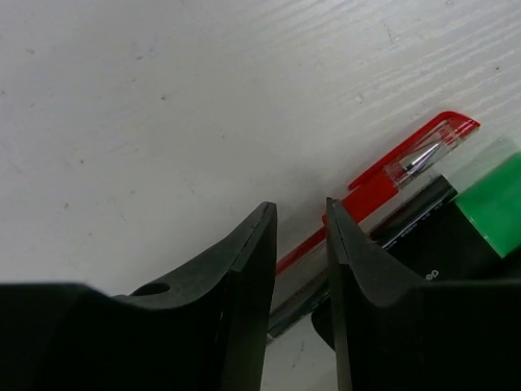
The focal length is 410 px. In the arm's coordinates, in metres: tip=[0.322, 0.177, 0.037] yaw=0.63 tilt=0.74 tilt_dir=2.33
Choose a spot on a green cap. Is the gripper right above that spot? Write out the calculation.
Green cap: at (520, 197)
Going straight down, the gripper lands at: (306, 200)
Offset right in the picture ≈ 0.076 m
Offset up in the picture ≈ 0.005 m
Picture right, in the arm's axes = (cos(yaw), sin(yaw)) = (cos(0.63), sin(0.63)) = (0.808, 0.589)
Picture up, in the arm's axes = (-sin(yaw), cos(yaw)) = (-0.589, 0.808)
Move = offset right · picture right + offset up · picture up = 0.076 · (0.808, 0.589) + 0.005 · (-0.589, 0.808) = (0.058, 0.049) m
Target = tip + move = (0.322, 0.177) + (0.058, 0.049) = (0.380, 0.226) m
Length of the move = √(0.058² + 0.049²) = 0.076 m
Lined up (within 0.02 m)? 0.076 ≥ 0.02, so no
